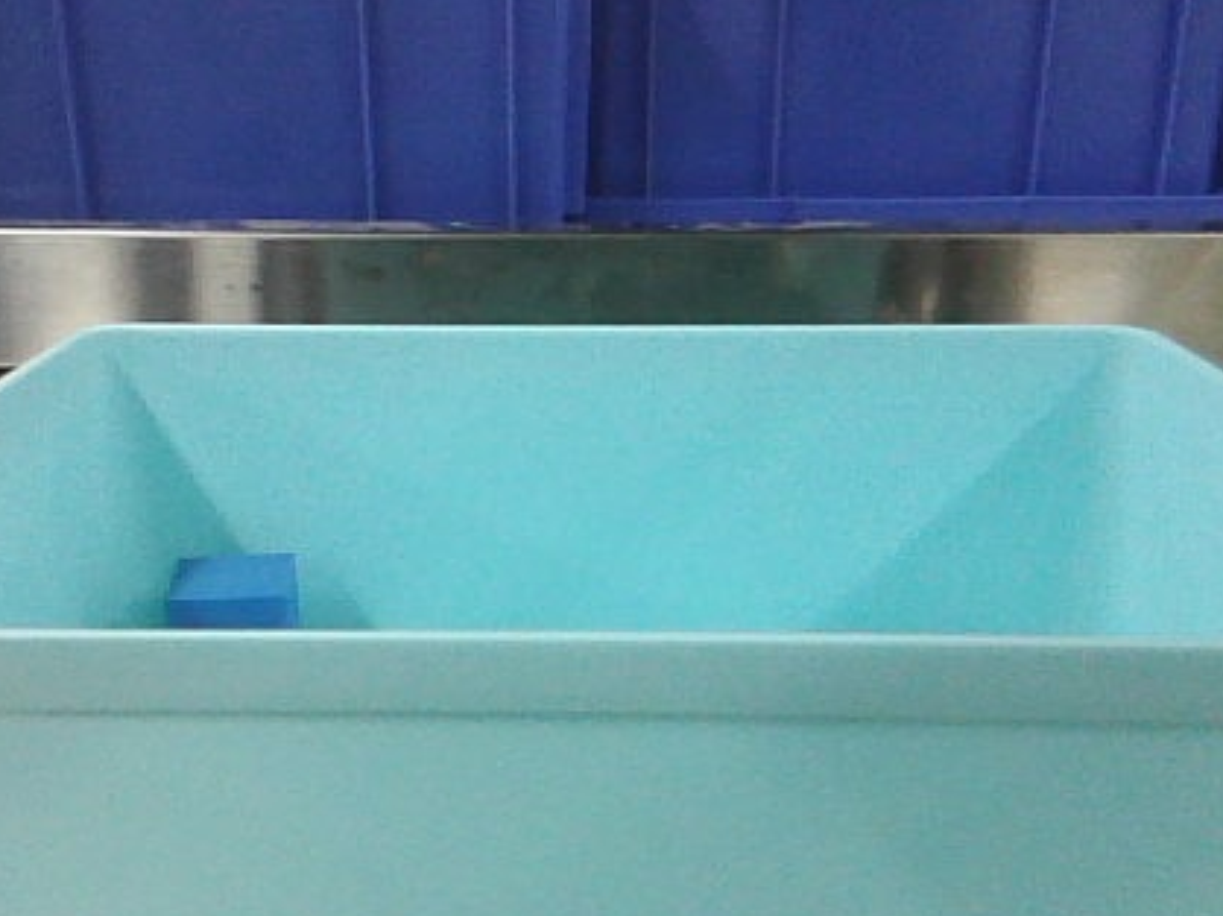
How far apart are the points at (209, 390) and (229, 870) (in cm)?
24.0
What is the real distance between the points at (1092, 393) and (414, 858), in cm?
29.5
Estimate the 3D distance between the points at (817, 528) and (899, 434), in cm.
3.7
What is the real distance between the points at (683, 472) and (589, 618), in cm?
5.6
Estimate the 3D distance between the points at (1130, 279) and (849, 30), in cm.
24.0
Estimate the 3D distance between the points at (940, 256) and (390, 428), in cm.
28.7
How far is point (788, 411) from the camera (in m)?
0.438
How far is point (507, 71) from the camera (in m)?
0.660
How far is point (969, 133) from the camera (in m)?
0.765
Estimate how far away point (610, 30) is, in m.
0.760
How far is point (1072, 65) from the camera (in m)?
0.753
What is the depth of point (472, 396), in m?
0.443
